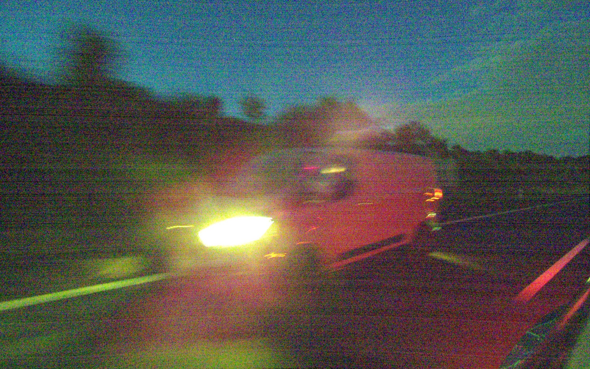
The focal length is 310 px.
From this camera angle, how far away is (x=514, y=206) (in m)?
19.5

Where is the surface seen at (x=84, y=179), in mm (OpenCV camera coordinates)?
(-8083, -70, 11959)

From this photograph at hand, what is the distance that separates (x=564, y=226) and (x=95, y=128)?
64.2 ft

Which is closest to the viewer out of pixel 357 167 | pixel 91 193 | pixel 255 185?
pixel 357 167

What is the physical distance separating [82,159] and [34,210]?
4.22m

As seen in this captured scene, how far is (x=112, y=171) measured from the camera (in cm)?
1313

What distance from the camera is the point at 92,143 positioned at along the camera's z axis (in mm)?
15091

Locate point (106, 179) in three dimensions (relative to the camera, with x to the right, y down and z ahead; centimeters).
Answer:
(-767, -6, 1268)

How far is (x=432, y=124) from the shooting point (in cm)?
5622

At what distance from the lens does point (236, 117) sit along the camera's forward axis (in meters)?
33.5

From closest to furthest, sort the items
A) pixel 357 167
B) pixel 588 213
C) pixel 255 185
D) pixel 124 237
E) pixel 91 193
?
pixel 357 167, pixel 255 185, pixel 124 237, pixel 91 193, pixel 588 213

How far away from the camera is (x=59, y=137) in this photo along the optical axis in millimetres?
13010

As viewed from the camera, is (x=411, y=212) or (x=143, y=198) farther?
(x=143, y=198)

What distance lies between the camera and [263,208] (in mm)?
3893

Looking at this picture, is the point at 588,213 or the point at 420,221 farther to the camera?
the point at 588,213

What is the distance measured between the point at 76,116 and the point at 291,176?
50.1 feet

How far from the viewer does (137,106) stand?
1574 cm

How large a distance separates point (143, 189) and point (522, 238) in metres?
12.8

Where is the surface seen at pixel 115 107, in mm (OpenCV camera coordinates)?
(-8513, -3454, 14815)

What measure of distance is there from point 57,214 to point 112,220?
1.52m

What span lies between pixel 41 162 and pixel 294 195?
12.6 metres

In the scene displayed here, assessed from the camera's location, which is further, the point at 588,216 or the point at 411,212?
the point at 588,216

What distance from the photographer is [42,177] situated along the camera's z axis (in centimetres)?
1115
